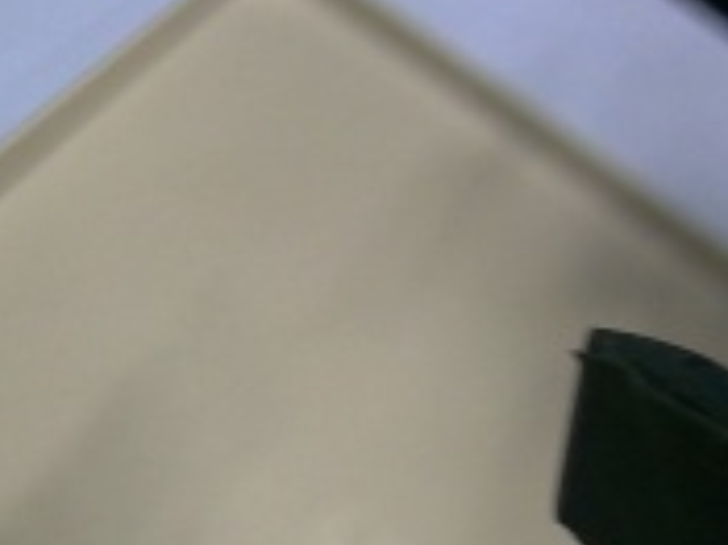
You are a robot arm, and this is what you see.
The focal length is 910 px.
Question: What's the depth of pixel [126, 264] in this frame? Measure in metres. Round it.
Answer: Roughly 0.24 metres.

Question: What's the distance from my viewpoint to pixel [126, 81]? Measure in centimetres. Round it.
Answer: Close to 28 centimetres.

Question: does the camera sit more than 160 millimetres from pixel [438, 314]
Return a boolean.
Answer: true

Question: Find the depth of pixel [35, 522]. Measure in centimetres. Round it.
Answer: Looks like 18 centimetres.

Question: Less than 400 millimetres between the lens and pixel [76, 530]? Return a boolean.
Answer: true

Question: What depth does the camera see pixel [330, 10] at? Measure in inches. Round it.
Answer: About 14 inches.

